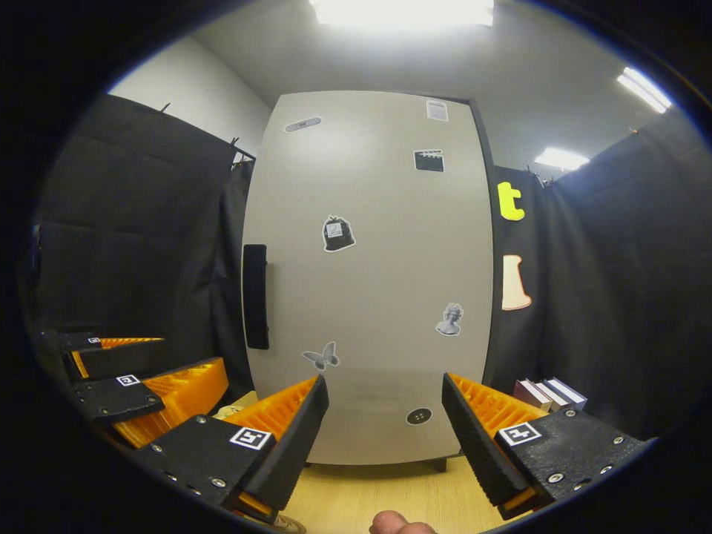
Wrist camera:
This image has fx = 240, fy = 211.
camera-to-pixel <260, 409> distance - 9.2 centimeters.
range to pixel <514, 352> - 74.4 centimeters.
pixel <474, 400> range from camera - 9.2 centimeters.
farther item, pixel <569, 228> vs pixel <548, 219> - Pixel <548, 219>.
pixel <548, 219>–pixel <519, 335> distance - 69.3 centimeters.
